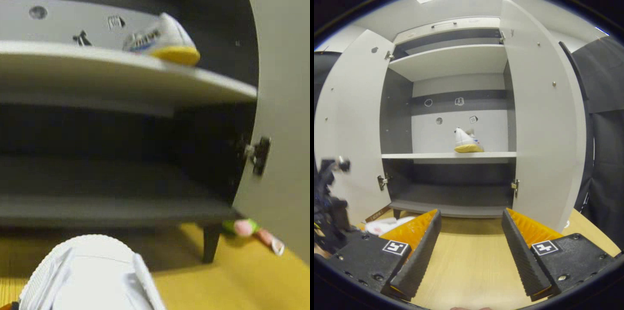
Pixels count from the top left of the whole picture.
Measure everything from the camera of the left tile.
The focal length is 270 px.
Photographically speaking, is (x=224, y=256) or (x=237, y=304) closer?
(x=237, y=304)

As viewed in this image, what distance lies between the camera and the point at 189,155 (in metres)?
0.55

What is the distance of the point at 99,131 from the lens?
1.729 ft

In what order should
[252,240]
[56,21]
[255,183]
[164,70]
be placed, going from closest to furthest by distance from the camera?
[164,70]
[255,183]
[56,21]
[252,240]

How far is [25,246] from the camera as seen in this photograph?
35.8cm

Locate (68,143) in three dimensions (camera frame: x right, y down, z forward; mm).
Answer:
(-168, -26, 505)

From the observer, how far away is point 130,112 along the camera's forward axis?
21.46 inches

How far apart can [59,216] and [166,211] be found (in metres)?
0.14

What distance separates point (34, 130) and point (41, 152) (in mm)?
54

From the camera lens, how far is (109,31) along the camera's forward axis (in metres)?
0.51

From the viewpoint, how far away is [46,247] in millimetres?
372

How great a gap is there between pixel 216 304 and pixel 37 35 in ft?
2.01

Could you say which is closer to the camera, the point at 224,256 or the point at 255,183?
the point at 255,183

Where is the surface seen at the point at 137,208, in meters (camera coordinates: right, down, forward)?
(-0.022, 0.078, 0.342)

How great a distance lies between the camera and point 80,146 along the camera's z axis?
20.40 inches

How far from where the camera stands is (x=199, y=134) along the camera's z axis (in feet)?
1.72

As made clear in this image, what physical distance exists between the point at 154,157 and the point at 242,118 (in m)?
0.25
